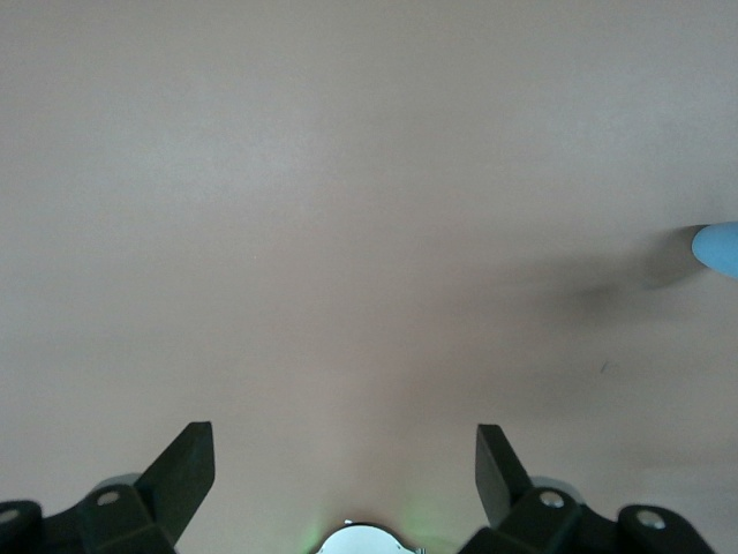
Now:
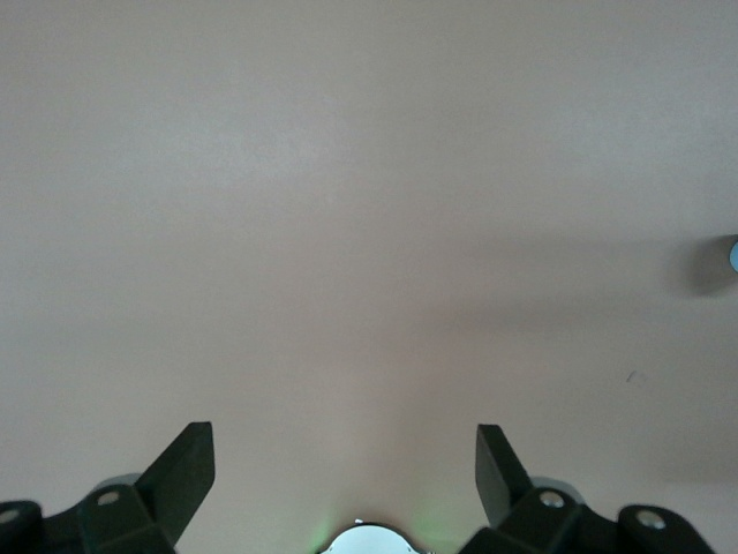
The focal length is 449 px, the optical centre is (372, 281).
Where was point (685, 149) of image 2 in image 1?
[643, 145]
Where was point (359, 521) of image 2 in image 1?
[348, 521]
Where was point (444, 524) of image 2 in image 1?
[432, 520]
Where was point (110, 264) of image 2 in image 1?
[89, 282]
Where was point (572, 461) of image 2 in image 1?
[552, 451]
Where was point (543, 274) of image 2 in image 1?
[514, 271]
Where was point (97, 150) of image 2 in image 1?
[70, 171]
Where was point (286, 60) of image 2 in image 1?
[252, 75]
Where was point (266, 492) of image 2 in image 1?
[256, 498]
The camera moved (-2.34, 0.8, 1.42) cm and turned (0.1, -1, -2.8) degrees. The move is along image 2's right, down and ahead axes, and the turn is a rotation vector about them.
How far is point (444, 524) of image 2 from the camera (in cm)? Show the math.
Same point in image 1: (432, 520)
Lens distortion: small
With the camera's turn undone = (432, 520) rotated by (-0.1, 1, 2.8) degrees = (428, 524)
Parallax in x = 428 − 444 = -16 px
Pixels from centre = 428 − 372 = 56 px
Depth = (focal length × move right − pixels from centre × move ahead) ÷ parallax = (449 × (-2.34) − 56 × 1.42) ÷ (-16) = (-1050.66 − 79.52) ÷ (-16) = -1130.18 ÷ (-16) = 70.6 cm
